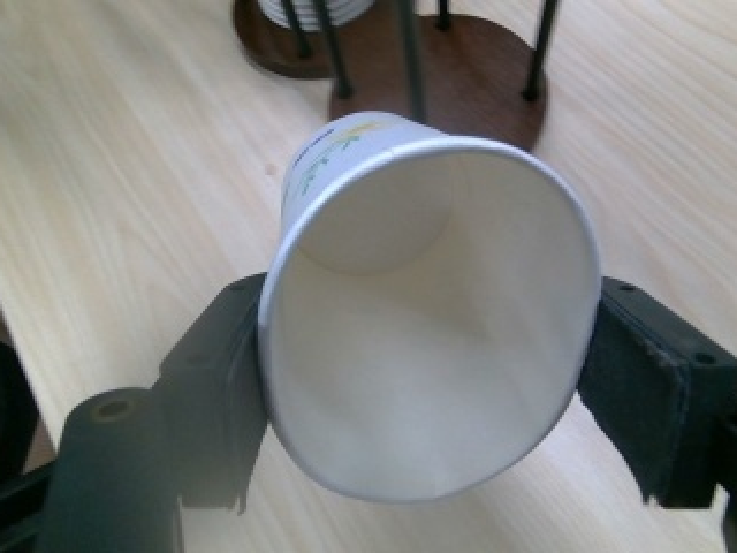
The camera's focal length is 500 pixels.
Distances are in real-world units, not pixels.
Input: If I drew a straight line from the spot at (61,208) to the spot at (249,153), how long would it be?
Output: 107 mm.
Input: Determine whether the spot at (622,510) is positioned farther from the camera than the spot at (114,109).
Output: No.
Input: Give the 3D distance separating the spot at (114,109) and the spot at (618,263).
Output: 282 mm.
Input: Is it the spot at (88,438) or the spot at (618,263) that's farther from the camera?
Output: The spot at (618,263).
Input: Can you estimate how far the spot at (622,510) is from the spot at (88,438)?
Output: 180 mm.
